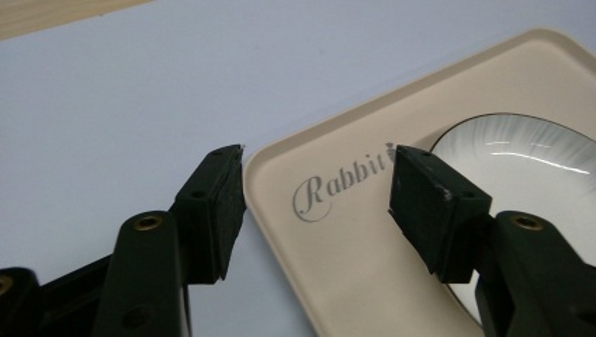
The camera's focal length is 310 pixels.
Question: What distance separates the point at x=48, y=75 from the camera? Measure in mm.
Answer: That's 258 millimeters.

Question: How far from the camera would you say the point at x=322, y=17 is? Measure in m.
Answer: 0.323 meters, roughly.

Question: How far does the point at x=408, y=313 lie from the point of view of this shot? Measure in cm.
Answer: Its depth is about 19.7 centimeters.

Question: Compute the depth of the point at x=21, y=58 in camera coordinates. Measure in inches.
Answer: 10.4 inches.

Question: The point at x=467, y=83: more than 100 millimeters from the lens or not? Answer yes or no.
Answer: yes

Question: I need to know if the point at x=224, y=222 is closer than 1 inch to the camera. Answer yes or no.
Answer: no

